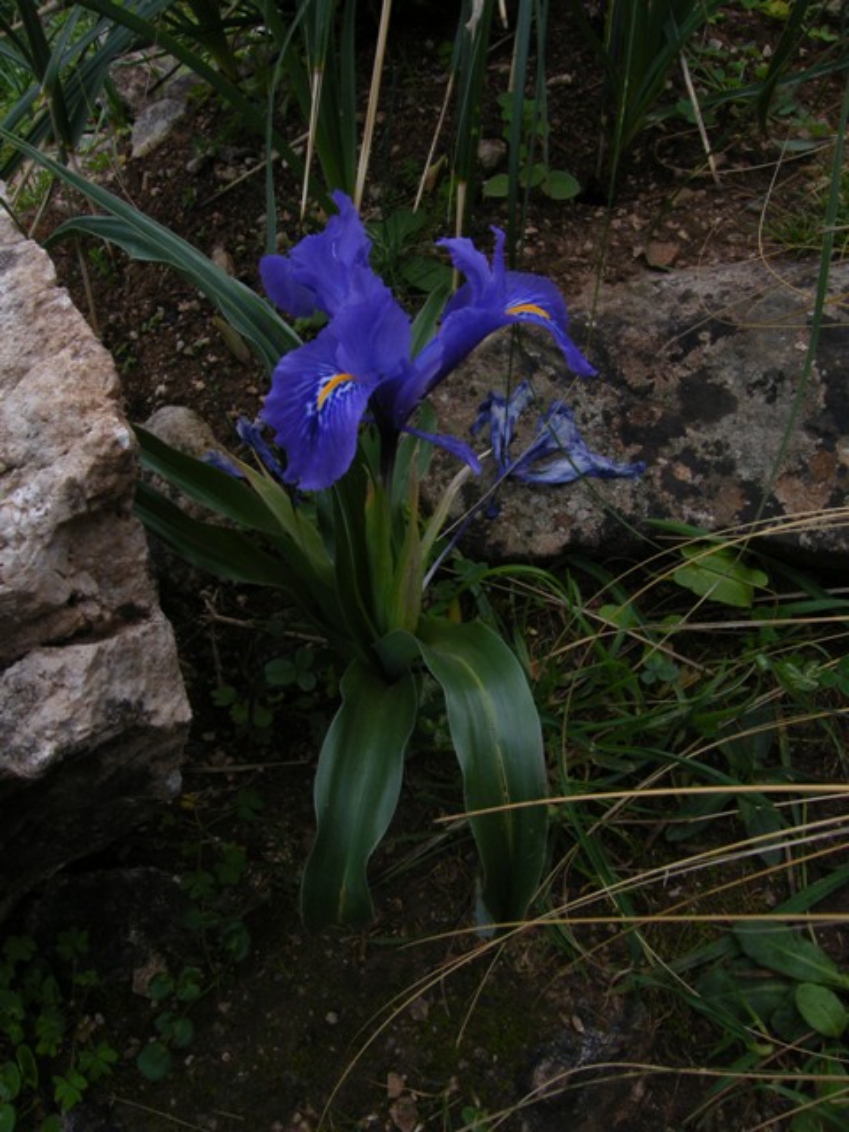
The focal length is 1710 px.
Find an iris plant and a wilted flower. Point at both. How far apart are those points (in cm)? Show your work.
Iris plant: at (388, 549), depth ≈ 56.4 cm
Wilted flower: at (547, 443), depth ≈ 61.6 cm
Offset in the image plane ≈ 6.8 cm
Depth offset = 61.6 - 56.4 = 5.2 cm
Distance = √(offset in the image plane² + depth offset²) = √(6.8² + 5.2²) = 8.6 cm
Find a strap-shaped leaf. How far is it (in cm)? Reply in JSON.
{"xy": [492, 756], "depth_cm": 52.5}
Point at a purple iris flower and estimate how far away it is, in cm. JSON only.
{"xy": [381, 342], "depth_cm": 50.0}
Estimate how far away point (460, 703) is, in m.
0.53
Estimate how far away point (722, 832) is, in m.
0.59
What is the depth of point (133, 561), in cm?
53.2
